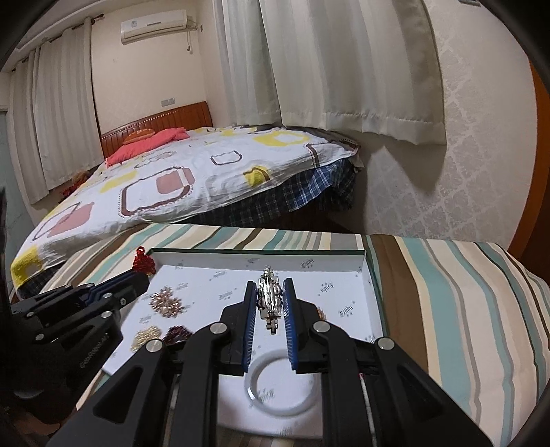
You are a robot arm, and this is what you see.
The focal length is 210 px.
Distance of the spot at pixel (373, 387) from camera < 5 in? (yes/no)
yes
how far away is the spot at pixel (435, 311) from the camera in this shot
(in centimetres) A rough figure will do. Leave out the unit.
18
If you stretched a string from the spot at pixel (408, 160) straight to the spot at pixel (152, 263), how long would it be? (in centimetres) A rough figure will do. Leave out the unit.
81
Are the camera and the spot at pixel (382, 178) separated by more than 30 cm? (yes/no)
yes
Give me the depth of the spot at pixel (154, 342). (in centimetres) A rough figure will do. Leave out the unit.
6
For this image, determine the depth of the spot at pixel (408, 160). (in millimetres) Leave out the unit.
602
